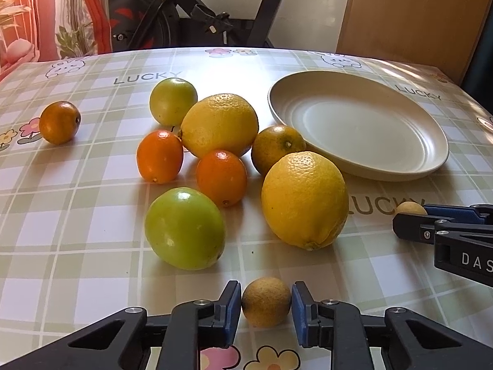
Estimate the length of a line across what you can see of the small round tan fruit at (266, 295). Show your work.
Real size ≈ 2.5 cm
Endpoints: (266, 276), (266, 327)
Size in pixels = 327 − 276 = 51 px
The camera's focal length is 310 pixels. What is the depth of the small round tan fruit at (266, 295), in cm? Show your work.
Distance = focal length × real size ÷ size in pixels = 310 × 2.5 ÷ 51 = 15.2 cm
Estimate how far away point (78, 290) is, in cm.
16.2
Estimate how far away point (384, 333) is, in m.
0.089
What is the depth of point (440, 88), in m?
0.453
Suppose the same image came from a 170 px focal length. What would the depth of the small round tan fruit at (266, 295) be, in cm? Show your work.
Distance = focal length × real size ÷ size in pixels = 170 × 2.5 ÷ 51 = 8.3 cm
